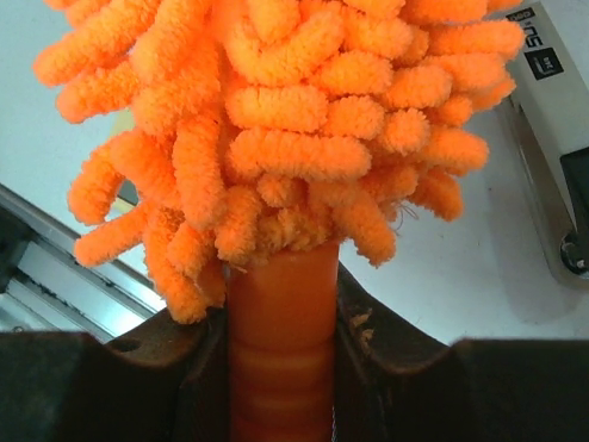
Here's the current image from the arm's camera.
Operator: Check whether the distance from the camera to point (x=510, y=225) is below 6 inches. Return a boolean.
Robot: false
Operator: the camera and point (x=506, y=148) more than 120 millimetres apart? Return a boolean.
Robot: true
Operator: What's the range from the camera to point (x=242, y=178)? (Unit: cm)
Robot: That's 8.1 centimetres.
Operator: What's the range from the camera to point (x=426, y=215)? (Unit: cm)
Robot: Close to 27.5 centimetres.
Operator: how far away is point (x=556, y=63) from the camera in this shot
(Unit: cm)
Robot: I'd say 22.4 centimetres.
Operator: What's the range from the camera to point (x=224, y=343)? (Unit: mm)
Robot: Point (x=224, y=343) sits about 95 millimetres away.
